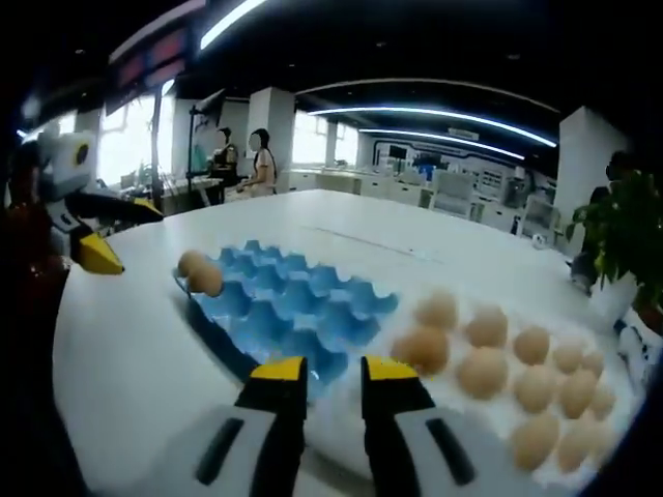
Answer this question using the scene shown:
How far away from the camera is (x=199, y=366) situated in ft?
0.455

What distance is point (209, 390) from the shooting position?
4.76 inches

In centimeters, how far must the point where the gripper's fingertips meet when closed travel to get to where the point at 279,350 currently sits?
5.9

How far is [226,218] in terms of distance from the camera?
53.9 centimetres

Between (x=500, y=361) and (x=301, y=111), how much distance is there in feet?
19.980

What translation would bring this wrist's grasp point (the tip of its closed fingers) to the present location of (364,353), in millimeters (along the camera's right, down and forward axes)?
(9, 12, 10)

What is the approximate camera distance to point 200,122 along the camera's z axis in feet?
4.502

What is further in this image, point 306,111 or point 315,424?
point 306,111

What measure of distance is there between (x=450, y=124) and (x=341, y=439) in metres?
6.611

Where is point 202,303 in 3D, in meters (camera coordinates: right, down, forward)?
(-0.117, 0.042, 0.164)

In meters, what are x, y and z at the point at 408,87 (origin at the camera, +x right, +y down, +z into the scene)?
(1.390, -3.164, 2.988)

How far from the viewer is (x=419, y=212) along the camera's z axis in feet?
2.624

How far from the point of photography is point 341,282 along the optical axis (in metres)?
0.242

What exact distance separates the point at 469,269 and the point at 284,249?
0.344m

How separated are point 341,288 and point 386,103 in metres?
5.291

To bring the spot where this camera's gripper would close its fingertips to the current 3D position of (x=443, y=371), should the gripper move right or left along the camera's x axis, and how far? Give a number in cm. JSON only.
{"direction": "right", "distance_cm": 6.3}

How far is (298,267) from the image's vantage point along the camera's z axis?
0.265 metres

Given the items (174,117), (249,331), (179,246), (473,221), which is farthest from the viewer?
(174,117)

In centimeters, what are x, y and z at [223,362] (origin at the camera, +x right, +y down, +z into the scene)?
(-9.3, 8.9, 14.9)

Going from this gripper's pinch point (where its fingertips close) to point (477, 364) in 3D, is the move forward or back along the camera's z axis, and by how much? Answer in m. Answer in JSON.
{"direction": "back", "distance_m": 0.019}

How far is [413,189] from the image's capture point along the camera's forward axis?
232.0 cm

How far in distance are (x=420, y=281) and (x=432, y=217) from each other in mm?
532

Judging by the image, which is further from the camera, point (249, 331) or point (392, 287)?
point (392, 287)

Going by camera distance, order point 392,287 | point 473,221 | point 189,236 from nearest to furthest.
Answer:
point 392,287
point 189,236
point 473,221

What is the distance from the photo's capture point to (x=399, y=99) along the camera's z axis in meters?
3.670

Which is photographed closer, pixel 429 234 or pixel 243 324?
pixel 243 324

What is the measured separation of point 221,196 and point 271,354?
2.389 metres
